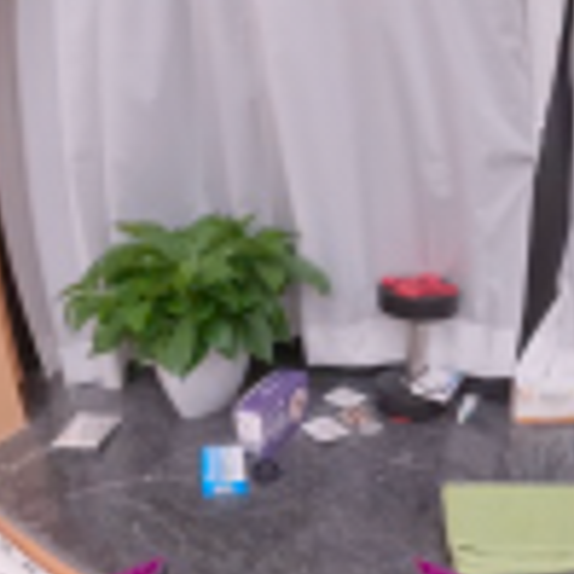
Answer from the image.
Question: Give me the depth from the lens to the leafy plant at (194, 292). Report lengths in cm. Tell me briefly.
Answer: About 84.3cm from the camera.

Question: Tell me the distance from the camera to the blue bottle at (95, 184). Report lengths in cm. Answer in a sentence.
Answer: I can't find the blue bottle in this picture.

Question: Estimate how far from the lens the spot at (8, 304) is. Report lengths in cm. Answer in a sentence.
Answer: It's 119.7cm away.

